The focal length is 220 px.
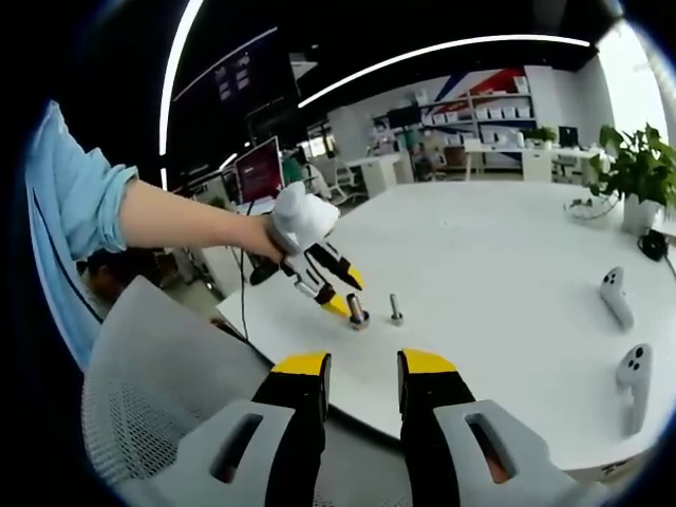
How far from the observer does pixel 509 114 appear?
3744 millimetres

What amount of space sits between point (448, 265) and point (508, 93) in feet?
20.278

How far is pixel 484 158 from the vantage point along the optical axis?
473.1cm

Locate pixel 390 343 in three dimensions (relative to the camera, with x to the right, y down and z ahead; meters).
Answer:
(0.057, 0.141, 0.328)

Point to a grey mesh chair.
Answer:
(158, 380)

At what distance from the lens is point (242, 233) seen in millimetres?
275

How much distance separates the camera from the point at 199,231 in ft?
0.795

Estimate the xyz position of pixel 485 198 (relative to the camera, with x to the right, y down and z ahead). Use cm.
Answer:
(53.0, -22.5, 77.7)

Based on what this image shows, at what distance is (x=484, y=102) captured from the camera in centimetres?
405.5

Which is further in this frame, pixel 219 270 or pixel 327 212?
pixel 219 270

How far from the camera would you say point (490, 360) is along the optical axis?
239mm

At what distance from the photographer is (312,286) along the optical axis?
30.2 centimetres

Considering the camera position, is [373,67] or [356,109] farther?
[356,109]

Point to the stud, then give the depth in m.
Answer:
(395, 307), 0.350 m

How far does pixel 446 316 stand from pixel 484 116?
6.242 metres

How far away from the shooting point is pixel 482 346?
264 mm

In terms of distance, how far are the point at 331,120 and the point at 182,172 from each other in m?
4.482

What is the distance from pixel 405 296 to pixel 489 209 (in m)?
0.507

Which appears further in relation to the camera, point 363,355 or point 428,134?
point 428,134
